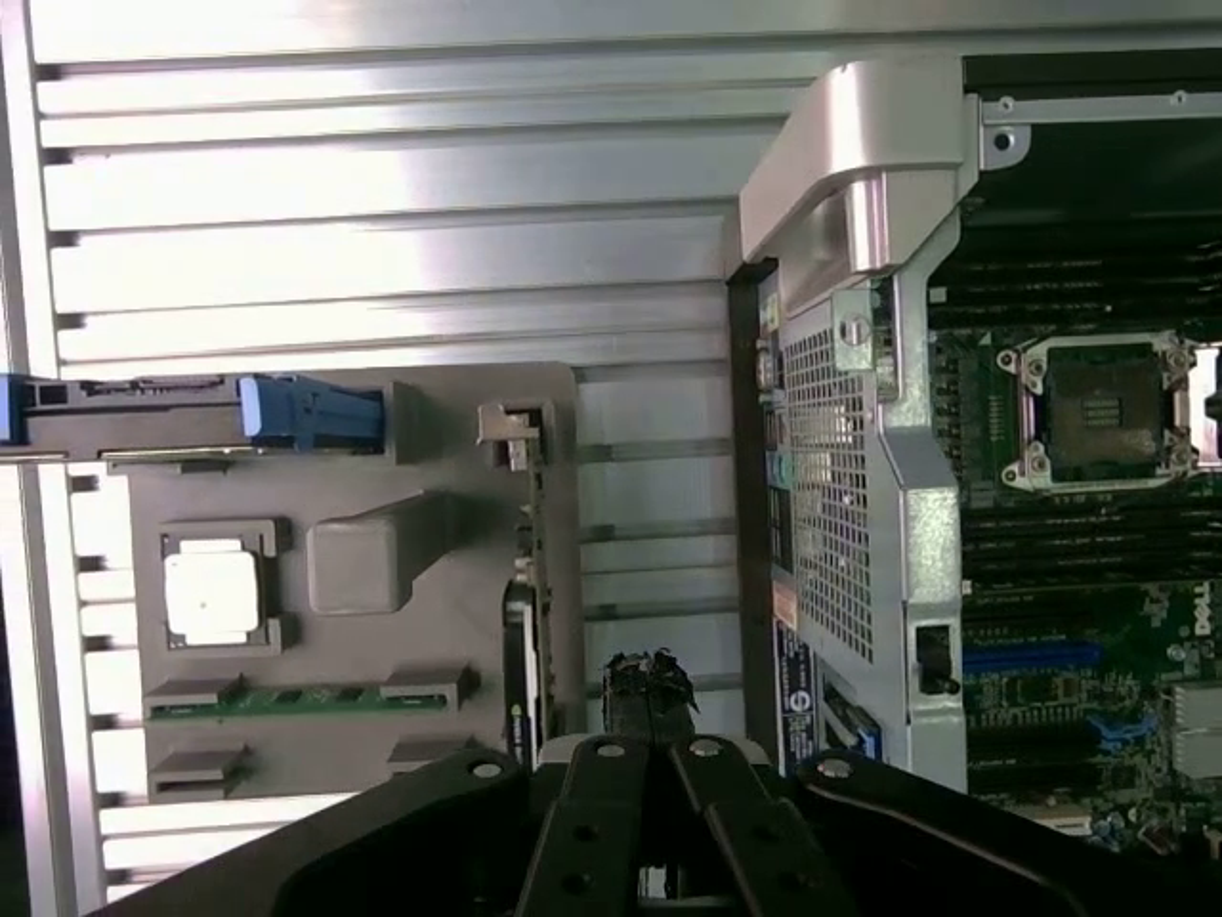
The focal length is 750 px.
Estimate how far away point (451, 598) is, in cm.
37.0
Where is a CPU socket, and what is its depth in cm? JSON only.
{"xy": [1100, 396], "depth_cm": 36.0}
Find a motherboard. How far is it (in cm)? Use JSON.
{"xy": [1075, 335], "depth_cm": 36.0}
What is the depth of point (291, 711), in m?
0.342
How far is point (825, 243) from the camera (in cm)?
25.1
